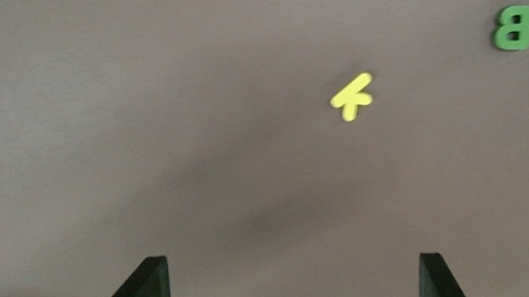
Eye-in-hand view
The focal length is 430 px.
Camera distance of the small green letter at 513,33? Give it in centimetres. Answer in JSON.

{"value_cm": 30.5}

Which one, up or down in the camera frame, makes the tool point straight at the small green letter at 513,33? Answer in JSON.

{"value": "up"}

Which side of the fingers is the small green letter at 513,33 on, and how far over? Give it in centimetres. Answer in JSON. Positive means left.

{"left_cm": -14.9}

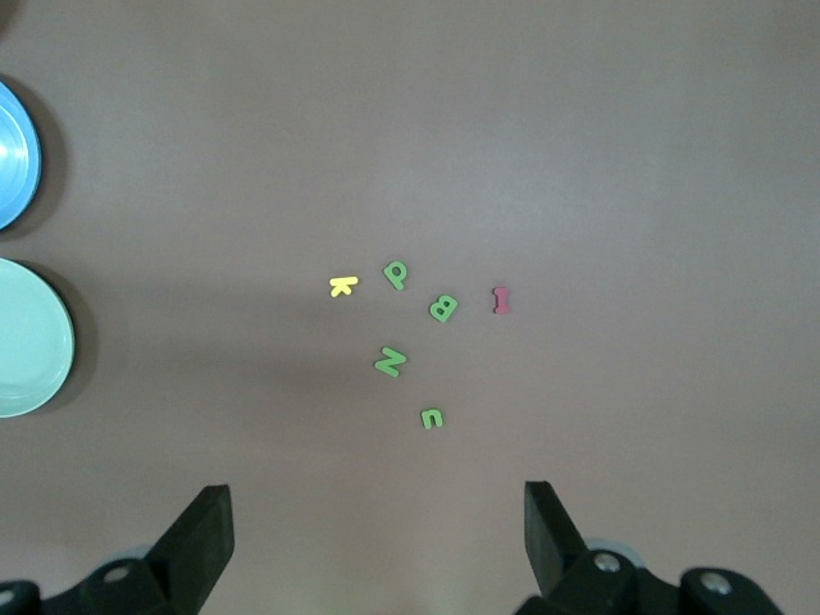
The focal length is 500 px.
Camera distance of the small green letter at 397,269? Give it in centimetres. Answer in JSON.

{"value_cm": 60.0}

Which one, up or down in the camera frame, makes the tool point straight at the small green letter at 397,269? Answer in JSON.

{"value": "up"}

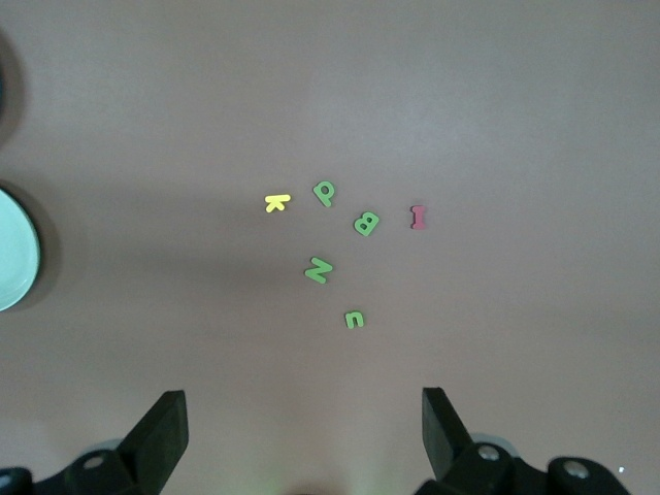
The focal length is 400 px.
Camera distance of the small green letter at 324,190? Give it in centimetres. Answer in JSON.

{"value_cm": 54.1}

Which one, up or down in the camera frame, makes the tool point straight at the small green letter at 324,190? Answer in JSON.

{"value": "up"}

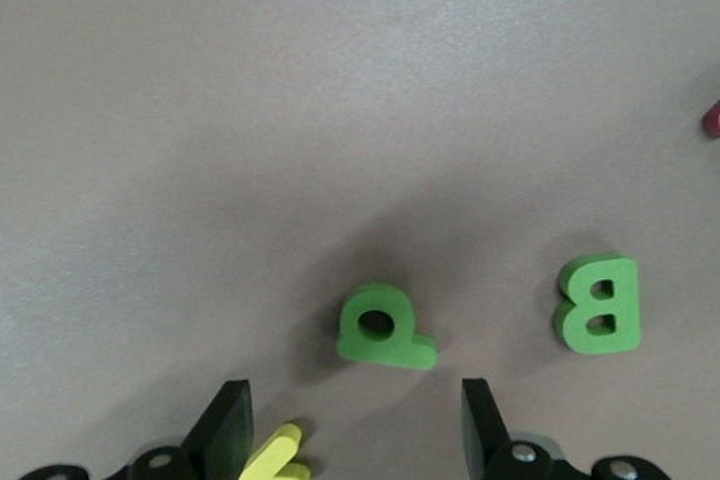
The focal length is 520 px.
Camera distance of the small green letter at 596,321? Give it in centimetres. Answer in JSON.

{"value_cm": 16.9}

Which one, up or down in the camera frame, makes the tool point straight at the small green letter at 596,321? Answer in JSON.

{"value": "up"}

